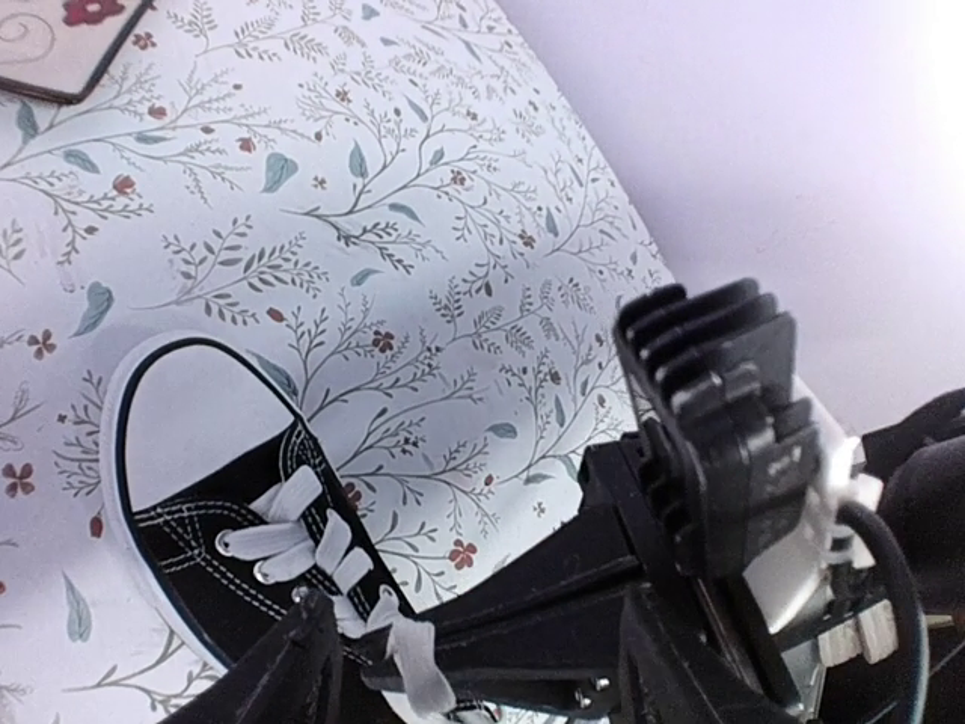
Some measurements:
The black sneaker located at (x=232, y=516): left or right of the hand? Tell me briefly.
Left!
How far forward must the end effector still travel before its fingertips draw even with the black sneaker? No need to be exact. Tell me briefly.
Roughly 0.05 meters ahead of the tips.
